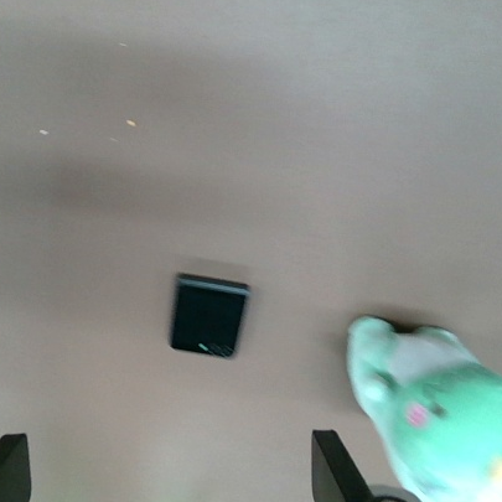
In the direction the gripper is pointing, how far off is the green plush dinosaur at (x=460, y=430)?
I'd say 15.4 cm.
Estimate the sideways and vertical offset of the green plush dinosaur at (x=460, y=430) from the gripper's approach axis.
Shift 18.9 cm right and 7.2 cm down.
